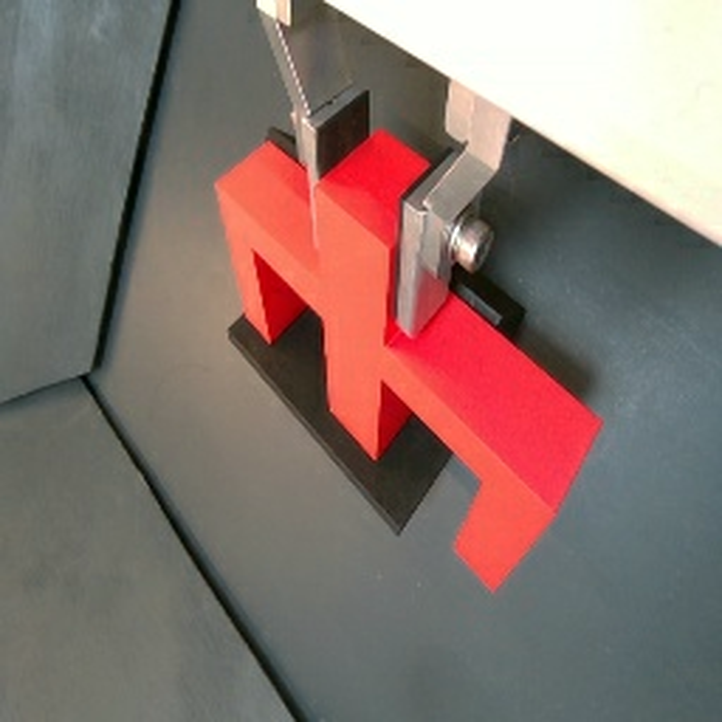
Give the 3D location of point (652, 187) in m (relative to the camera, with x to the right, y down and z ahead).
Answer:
(0.044, -0.019, 0.064)

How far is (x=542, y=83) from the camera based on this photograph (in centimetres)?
6.9

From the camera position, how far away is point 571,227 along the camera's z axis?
0.182 metres

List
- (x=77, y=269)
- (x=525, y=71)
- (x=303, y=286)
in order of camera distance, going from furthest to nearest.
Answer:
1. (x=77, y=269)
2. (x=303, y=286)
3. (x=525, y=71)

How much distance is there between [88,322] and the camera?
0.348m

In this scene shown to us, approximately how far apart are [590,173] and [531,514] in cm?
11.2

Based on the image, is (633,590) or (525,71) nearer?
(525,71)

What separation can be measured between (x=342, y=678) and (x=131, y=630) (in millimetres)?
150

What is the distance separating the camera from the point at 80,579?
0.313 metres

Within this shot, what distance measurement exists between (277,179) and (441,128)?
0.267ft

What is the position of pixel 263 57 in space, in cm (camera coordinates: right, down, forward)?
(-5.2, -13.3, 25.6)

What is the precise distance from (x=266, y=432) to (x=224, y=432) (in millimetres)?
39

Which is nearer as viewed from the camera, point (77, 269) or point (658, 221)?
point (658, 221)

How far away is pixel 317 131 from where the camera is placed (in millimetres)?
127

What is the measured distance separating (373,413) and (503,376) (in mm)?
56

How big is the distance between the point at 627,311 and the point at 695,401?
0.035m

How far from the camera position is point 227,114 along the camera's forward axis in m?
0.274

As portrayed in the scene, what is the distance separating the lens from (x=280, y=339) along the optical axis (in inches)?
9.17

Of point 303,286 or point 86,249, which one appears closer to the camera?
point 303,286

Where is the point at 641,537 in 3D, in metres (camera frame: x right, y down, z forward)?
(0.118, 0.054, 0.178)

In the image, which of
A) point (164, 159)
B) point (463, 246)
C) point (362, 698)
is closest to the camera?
point (463, 246)

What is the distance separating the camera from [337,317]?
0.161 metres

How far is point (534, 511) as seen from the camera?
0.418 feet
